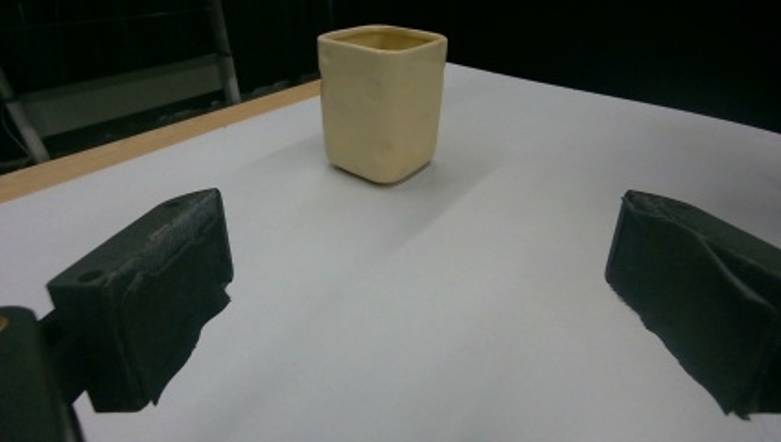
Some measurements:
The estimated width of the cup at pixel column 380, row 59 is 4 in.
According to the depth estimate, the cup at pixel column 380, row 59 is 11 in from the camera.
